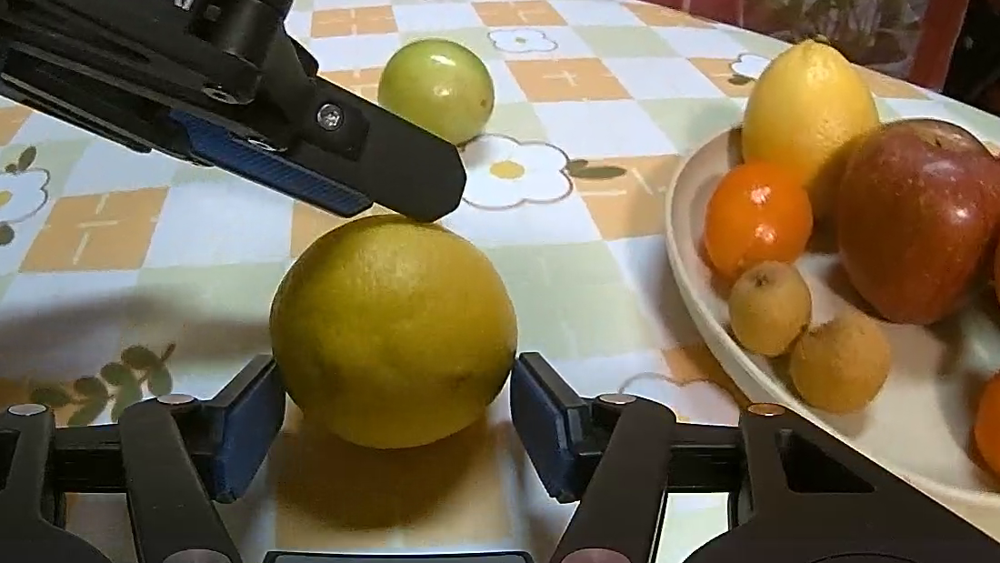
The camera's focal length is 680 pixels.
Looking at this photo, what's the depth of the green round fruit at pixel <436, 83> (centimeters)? 26.4 centimeters
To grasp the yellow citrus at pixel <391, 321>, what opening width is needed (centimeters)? 4.9 centimeters
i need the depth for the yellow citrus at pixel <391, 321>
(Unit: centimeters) 12.4 centimeters
